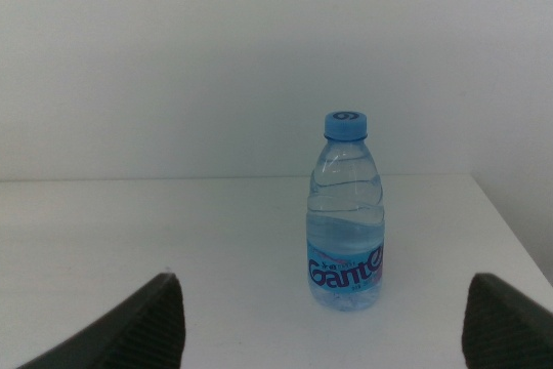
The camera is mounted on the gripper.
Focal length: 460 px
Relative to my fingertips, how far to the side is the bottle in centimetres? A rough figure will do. It comes to 3 centimeters to the right.
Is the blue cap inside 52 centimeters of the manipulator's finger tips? yep
